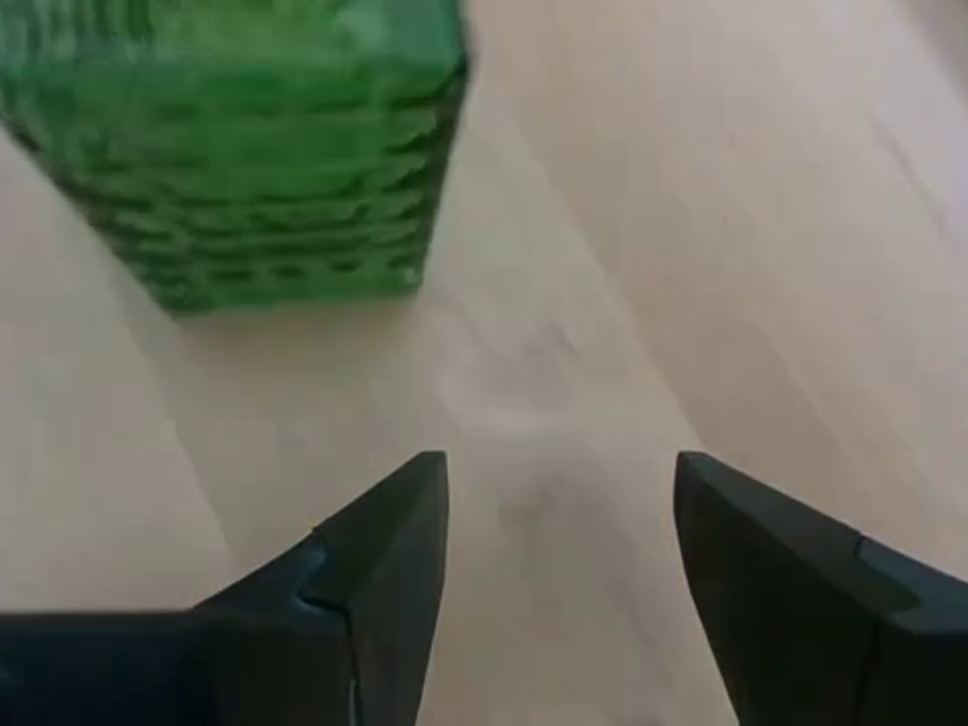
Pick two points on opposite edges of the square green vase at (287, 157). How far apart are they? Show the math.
True size ~ 4.9 cm
Endpoints: (35, 157), (446, 157)
Size in pixels = 446 - 35 = 411 px
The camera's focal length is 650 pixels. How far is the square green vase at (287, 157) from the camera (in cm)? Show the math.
Distance from the camera = focal length * true size / size in pixels = 650 * 4.9 / 411 = 7.7 cm
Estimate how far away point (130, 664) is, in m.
0.035
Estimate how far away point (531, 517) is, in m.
0.130
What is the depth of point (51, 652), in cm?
3.5
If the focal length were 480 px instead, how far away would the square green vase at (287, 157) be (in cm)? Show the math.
Distance from the camera = focal length * true size / size in pixels = 480 * 4.9 / 411 = 5.7 cm
